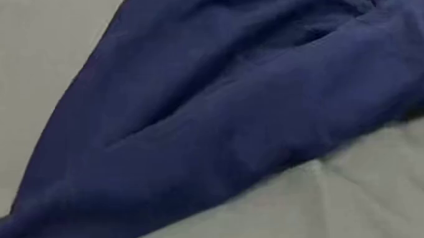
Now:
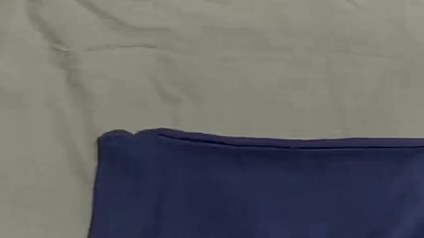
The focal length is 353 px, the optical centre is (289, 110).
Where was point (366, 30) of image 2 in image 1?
out of view
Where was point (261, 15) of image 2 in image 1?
out of view
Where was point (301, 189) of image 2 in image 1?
out of view
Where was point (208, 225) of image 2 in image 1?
out of view
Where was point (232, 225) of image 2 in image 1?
out of view
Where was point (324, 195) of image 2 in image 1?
out of view
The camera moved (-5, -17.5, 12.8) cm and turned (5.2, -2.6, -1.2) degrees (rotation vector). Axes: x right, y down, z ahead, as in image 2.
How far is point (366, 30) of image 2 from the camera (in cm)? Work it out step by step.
Same point in image 1: out of view, so can't triangulate
Depth by eye ≈ 48.3 cm
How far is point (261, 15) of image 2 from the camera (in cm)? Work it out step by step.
Same point in image 1: out of view, so can't triangulate
Depth by eye ≈ 47.4 cm
